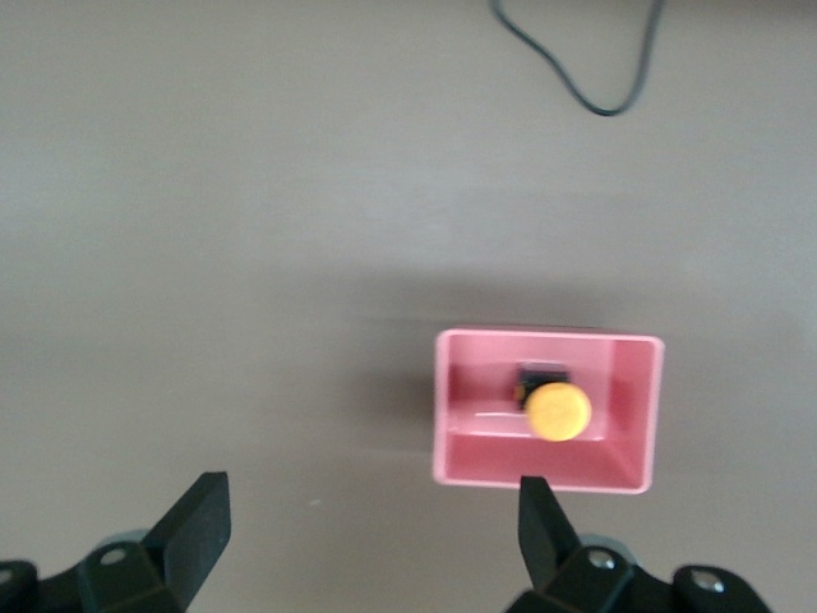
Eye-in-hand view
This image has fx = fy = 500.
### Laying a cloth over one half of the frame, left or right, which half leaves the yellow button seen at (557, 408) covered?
right

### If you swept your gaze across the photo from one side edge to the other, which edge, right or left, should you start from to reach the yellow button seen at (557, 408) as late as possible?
left

